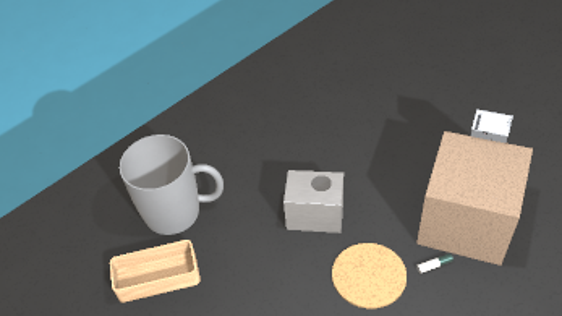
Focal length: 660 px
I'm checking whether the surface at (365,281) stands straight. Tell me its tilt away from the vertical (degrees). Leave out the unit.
90
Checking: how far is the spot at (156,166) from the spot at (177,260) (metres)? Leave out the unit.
0.14
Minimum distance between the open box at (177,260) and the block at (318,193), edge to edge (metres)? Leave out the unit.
0.13
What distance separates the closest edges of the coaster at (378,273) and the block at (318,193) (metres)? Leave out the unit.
0.03
